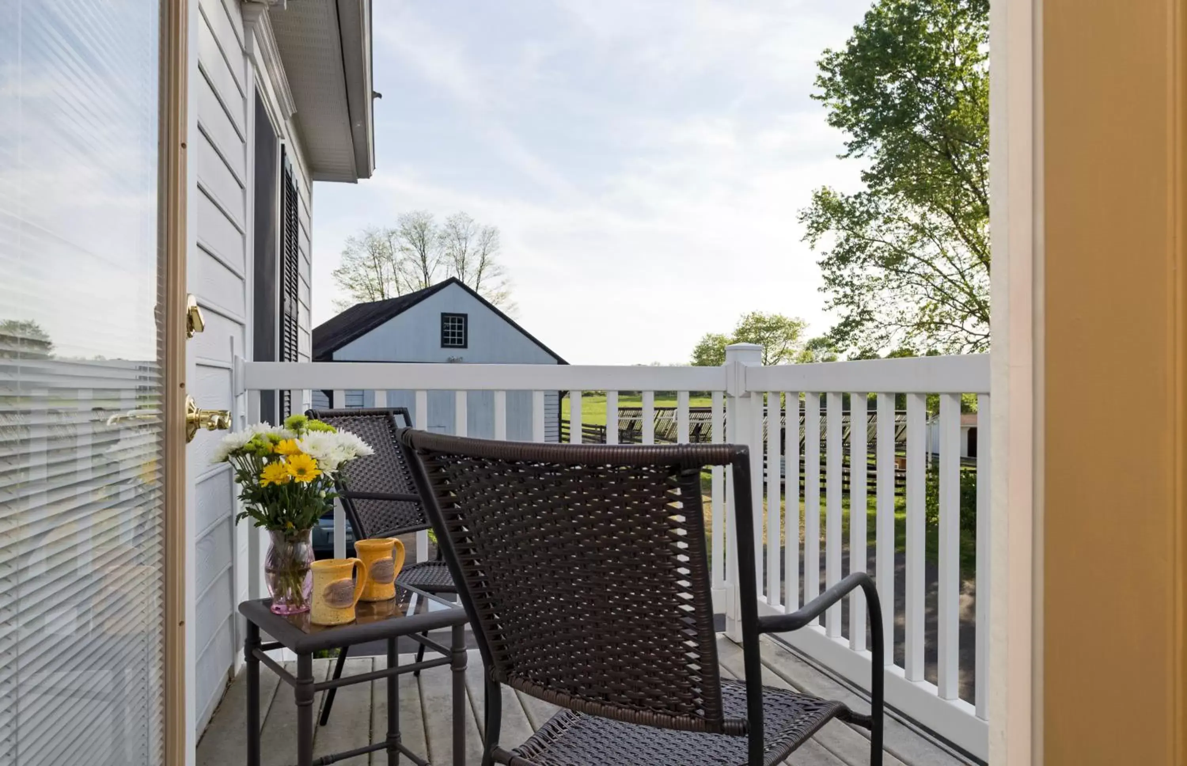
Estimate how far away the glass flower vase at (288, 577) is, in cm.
181.1
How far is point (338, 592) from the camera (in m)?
1.700
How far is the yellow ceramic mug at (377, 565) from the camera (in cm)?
184.1
